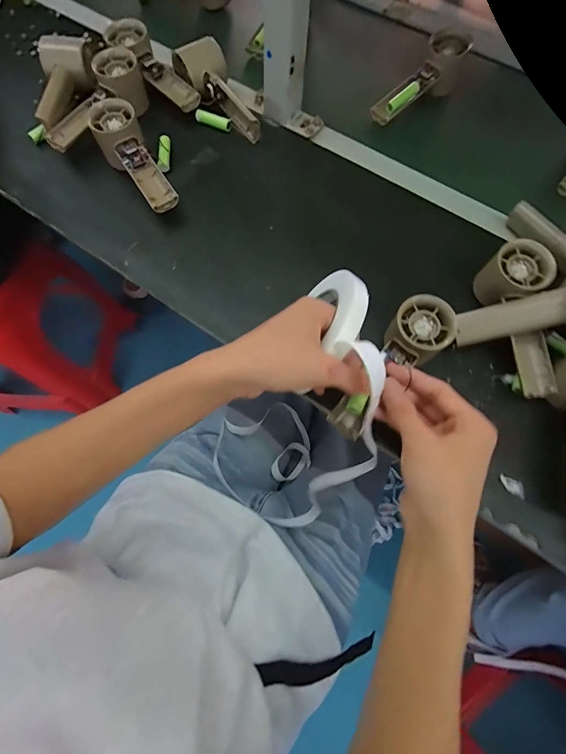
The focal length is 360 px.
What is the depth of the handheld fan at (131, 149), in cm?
43.8
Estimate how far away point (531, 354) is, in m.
0.351
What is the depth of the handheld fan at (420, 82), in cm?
50.8
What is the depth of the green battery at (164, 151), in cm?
46.7
